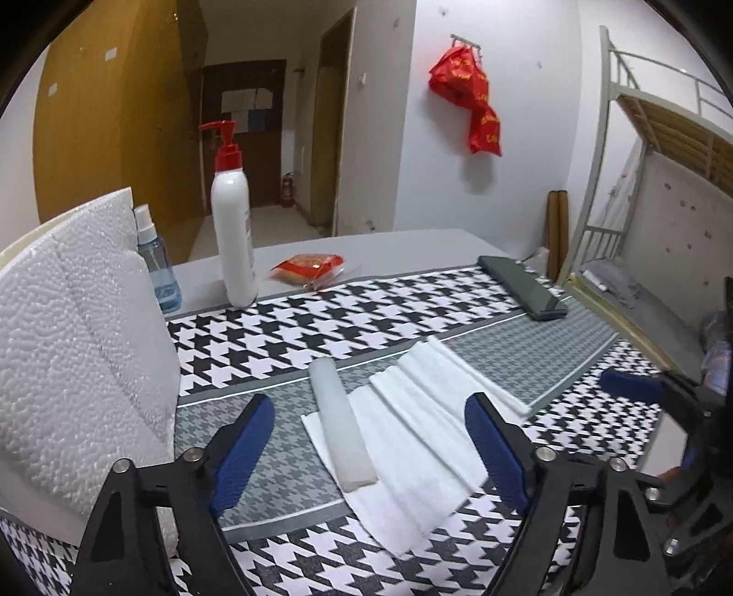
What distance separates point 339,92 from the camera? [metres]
~1.939 metres.

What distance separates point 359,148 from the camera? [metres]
~1.498 metres.

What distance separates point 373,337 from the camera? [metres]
~0.269 metres.

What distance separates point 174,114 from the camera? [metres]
~1.329 metres.

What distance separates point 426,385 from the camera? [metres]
~0.217 metres.

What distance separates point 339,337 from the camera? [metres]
~0.266 metres.

